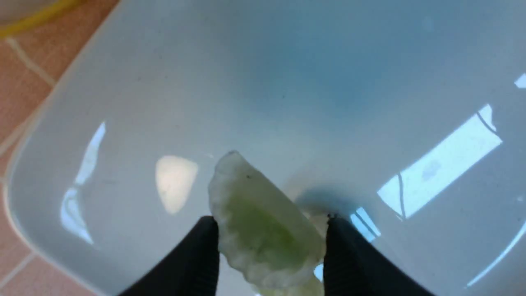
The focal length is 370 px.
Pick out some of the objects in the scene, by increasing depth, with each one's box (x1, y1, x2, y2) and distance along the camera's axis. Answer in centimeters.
small white piece: [155, 156, 198, 215], 16.3 cm
white plastic tray: [7, 0, 526, 295], 17.0 cm

